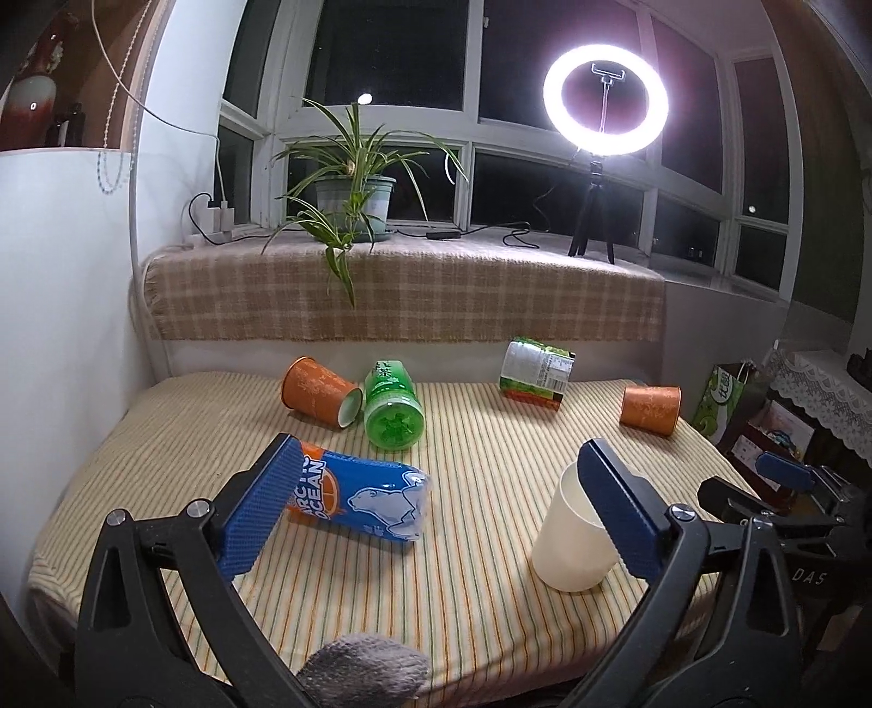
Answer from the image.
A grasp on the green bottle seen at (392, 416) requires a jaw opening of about 6 centimetres.
